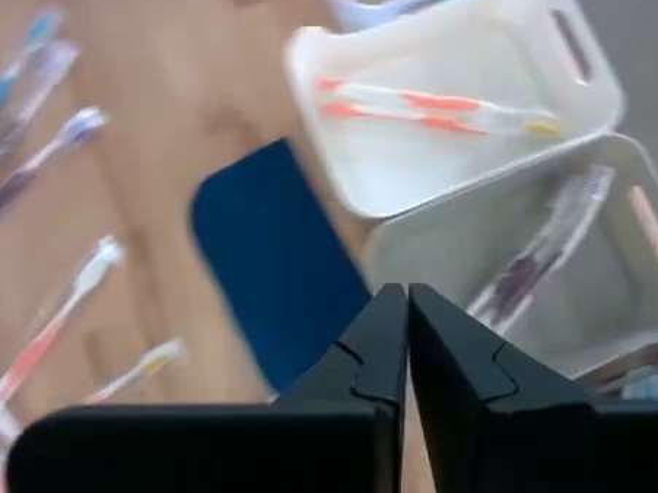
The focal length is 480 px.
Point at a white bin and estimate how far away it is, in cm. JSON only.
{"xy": [482, 47], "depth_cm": 38.8}
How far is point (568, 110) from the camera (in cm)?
34.8
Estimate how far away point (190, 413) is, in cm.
3.5
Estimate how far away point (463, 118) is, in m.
0.363
